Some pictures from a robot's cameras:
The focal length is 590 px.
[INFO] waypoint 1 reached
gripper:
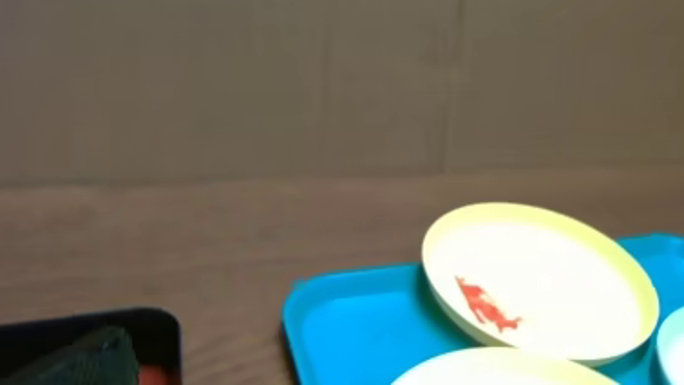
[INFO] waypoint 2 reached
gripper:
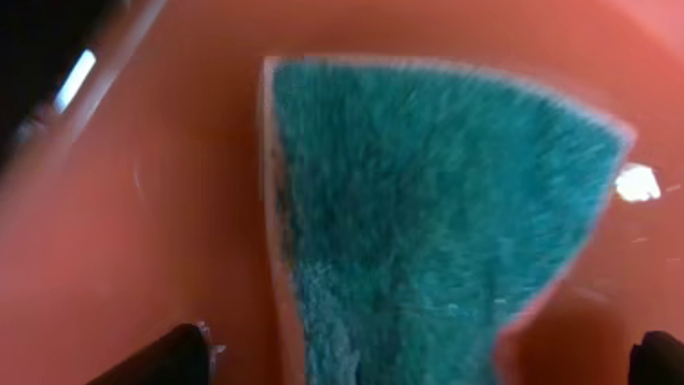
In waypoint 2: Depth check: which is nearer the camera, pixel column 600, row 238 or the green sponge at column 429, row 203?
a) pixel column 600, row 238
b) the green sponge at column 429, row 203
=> b)
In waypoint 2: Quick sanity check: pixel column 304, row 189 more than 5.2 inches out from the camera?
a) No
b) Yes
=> a)
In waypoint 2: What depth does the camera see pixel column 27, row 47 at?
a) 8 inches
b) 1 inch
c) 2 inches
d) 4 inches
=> d)
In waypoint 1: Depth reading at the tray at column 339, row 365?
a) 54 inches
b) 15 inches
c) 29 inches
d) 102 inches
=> b)
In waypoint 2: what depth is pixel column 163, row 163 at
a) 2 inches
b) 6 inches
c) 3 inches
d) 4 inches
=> d)
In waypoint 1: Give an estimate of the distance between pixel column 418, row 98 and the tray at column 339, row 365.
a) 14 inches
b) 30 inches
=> a)
